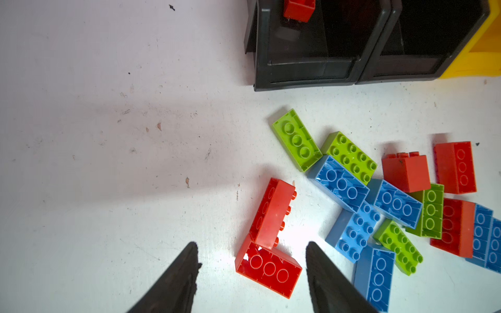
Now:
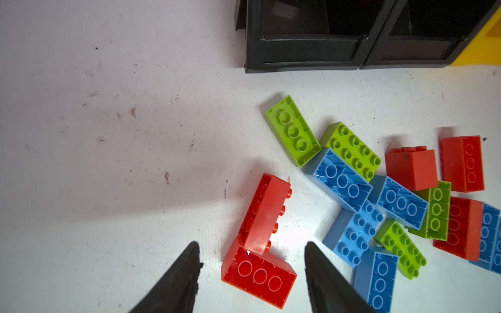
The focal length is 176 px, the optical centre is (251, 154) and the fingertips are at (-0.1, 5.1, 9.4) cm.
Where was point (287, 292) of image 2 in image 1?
[294, 283]
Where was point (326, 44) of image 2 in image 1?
[324, 65]
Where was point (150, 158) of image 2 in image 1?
[173, 166]
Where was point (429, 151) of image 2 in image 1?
[422, 156]
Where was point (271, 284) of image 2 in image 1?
[279, 276]
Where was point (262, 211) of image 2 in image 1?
[270, 211]
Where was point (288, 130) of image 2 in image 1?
[293, 139]
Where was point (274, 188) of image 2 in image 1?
[281, 191]
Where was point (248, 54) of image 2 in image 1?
[257, 76]
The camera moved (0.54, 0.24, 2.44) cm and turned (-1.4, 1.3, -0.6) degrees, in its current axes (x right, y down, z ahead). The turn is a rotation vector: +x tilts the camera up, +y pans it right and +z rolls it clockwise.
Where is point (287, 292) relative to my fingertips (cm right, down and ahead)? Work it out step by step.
Match in image 1: (294, 283)
Lens distortion: small
Without the rotation = (294, 283) rotated by (1.4, -1.3, 0.6) degrees = (288, 276)
Parallax in y = 276 - 292 = -16 px
Pixels from centre = 276 - 154 = 122 px
Depth = (focal length * move down - pixels from centre * move ahead) / parallax = (176 * 0.24 - 122 * 2.44) / (-16) = (42.24 - 297.68) / (-16) = -255.44 / (-16) = 16.0 cm
Right of the camera ~ 3.3 cm
Down from the camera ~ 11.8 cm
Offset = (right, down, depth) - fingertips = (3.3, 11.8, 16.0) - (-0.1, 5.1, 9.4) = (3.4, 6.7, 6.6) cm
Is that point where the fingertips would close? no
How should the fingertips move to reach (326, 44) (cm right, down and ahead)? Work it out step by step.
Match in image 1: (324, 65)
Lens distortion: small
Without the rotation = (324, 65) rotated by (1.4, -1.3, 0.6) degrees = (321, 61)
Parallax in y = 61 - 44 = 17 px
Pixels from centre = 61 - 154 = -93 px
Depth = (focal length * move down - pixels from centre * move ahead) / parallax = (176 * 0.24 - (-93) * 2.44) / 17 = (42.24 - (-226.92)) / 17 = 269.16 / 17 = 15.8 cm
Right of the camera ~ 6.7 cm
Down from the camera ~ -9.2 cm
Offset = (right, down, depth) - fingertips = (6.7, -9.2, 15.8) - (-0.1, 5.1, 9.4) = (6.8, -14.3, 6.4) cm
Is that point where the fingertips would close? no
